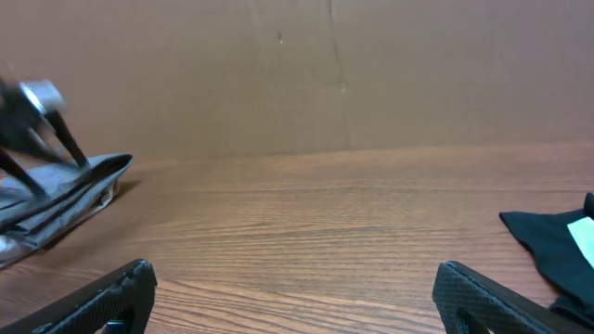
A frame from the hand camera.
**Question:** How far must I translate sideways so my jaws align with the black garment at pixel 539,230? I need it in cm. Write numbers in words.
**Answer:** Right: twenty-seven centimetres

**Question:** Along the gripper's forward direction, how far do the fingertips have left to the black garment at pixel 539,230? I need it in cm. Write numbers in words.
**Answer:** Twenty centimetres

